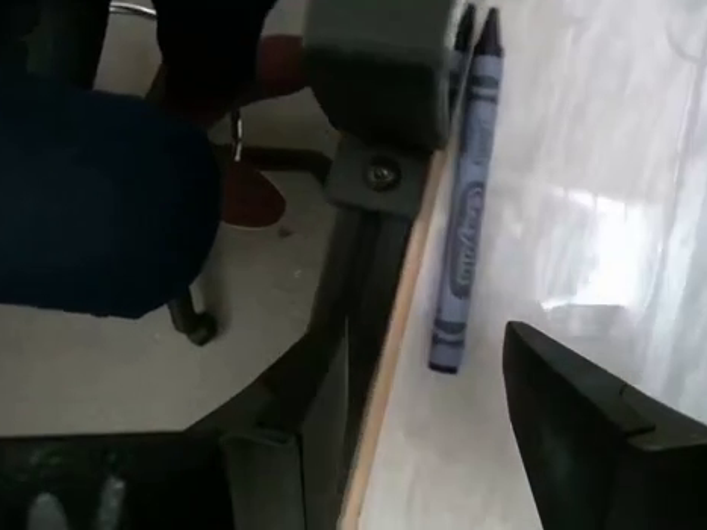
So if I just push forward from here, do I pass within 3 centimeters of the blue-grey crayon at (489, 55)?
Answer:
no
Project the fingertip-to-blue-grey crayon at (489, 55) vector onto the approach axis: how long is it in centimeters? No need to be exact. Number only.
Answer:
3
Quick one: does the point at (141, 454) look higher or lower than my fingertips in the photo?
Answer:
lower
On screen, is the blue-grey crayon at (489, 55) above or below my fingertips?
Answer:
above
